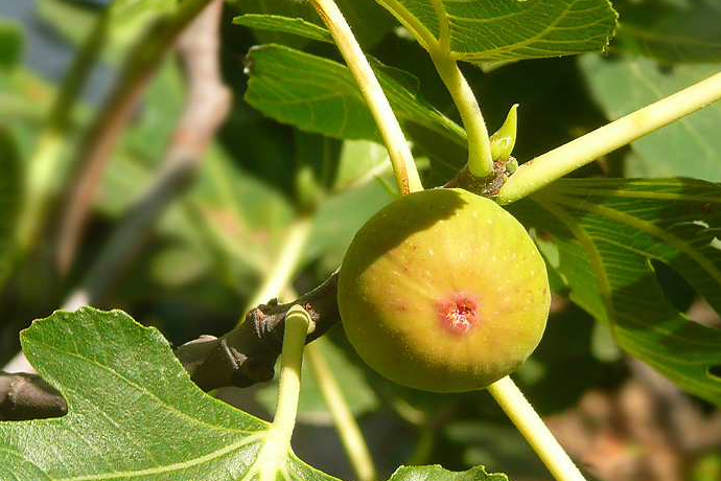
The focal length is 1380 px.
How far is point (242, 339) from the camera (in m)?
0.295
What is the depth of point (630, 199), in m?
0.307
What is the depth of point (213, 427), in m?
0.284
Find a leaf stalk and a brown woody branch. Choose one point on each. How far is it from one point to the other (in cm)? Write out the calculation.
Leaf stalk: pixel (370, 94), depth ≈ 29.0 cm
Brown woody branch: pixel (255, 341), depth ≈ 29.4 cm
Gap in the image plane ≈ 5.8 cm
Depth gap = 29.4 - 29.0 = 0.4 cm
Straight-line distance = sqrt(gap in the image plane^2 + depth gap^2) = sqrt(5.8^2 + 0.4^2) = 5.8 cm
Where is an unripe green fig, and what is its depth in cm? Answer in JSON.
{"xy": [444, 292], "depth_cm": 26.6}
